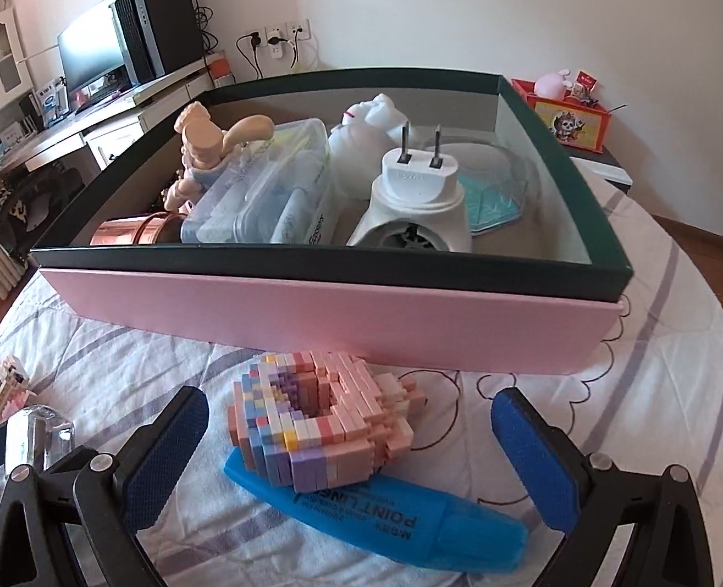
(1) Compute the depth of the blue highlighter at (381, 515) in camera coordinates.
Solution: Around 8.4 cm.
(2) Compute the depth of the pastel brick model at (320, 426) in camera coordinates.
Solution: Around 8.7 cm.
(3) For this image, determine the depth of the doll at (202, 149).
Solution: Around 11.6 cm.
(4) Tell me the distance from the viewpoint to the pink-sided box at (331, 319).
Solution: Around 11.1 cm.
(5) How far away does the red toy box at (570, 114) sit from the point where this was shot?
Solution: Around 83.1 cm.
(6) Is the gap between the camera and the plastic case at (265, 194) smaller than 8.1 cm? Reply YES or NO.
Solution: NO.
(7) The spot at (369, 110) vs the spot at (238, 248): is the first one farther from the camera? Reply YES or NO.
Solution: YES.
